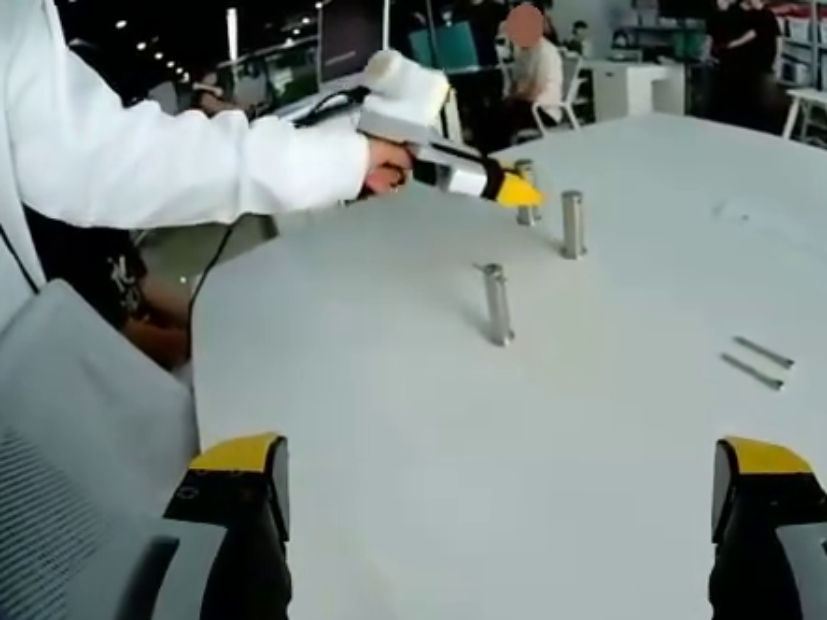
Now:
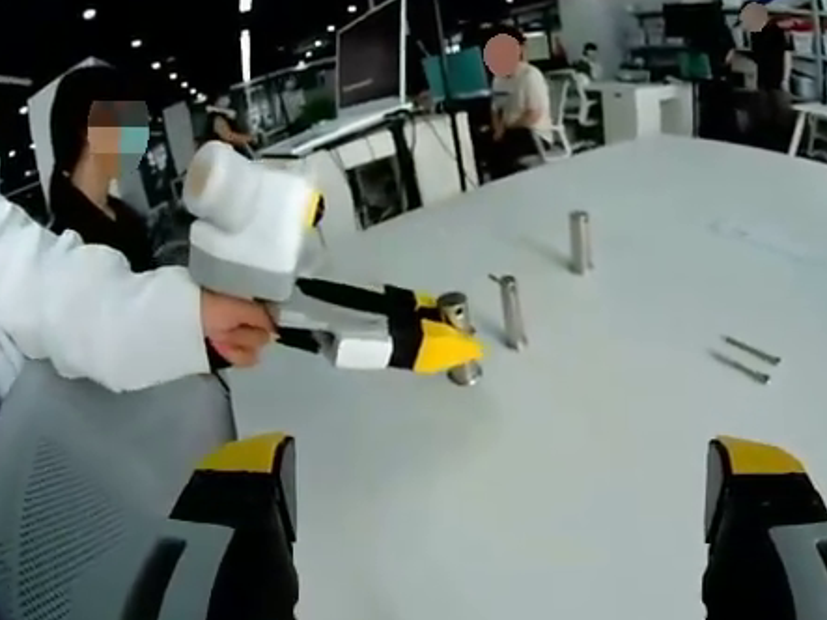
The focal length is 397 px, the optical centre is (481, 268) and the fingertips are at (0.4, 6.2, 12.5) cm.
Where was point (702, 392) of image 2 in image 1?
[707, 392]
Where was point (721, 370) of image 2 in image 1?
[730, 372]
